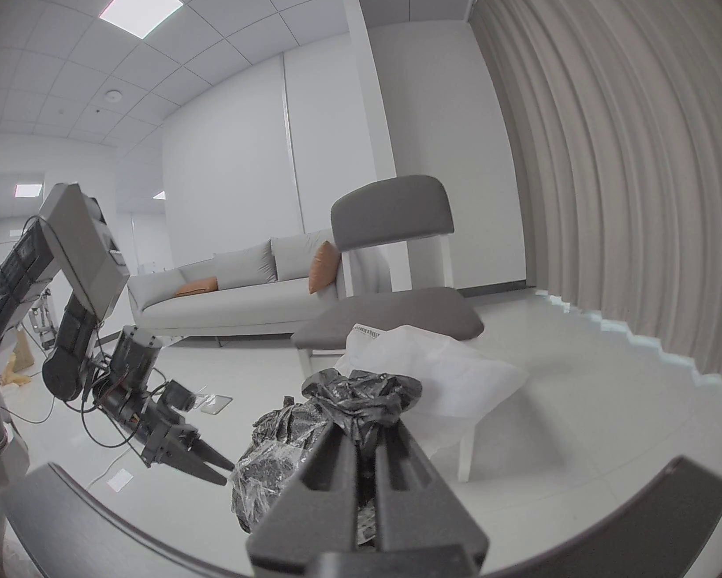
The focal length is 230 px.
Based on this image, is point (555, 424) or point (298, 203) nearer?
point (555, 424)

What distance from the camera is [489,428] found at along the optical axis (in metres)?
0.59

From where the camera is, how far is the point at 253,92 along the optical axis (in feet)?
6.01

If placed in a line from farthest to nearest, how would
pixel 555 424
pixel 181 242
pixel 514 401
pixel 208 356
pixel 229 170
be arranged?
pixel 181 242, pixel 229 170, pixel 208 356, pixel 514 401, pixel 555 424

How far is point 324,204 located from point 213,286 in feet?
4.38

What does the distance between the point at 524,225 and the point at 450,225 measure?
65.31 inches

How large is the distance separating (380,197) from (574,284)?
151.2 cm

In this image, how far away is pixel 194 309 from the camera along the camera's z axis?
159.1 cm

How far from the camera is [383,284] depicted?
6.105ft

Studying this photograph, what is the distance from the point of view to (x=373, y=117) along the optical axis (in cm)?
114.8

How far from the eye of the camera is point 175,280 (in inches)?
84.05

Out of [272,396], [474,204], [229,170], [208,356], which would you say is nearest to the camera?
[272,396]

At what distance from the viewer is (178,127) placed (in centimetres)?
200.8

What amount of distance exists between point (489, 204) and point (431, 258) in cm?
72.2

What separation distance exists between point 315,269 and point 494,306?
4.605 ft

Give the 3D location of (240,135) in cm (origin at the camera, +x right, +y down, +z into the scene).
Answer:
(-127.9, -160.8, 194.8)

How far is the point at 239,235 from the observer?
7.127ft

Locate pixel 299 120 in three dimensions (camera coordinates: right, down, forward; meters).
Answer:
(-0.594, -1.623, 1.856)

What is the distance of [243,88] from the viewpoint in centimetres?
183.0

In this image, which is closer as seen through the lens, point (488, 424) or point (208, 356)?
point (488, 424)

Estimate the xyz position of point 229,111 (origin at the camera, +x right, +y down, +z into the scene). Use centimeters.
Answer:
(-145.4, -194.5, 190.1)

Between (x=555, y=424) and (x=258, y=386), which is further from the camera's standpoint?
(x=258, y=386)

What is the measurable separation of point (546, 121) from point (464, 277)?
4.684 feet
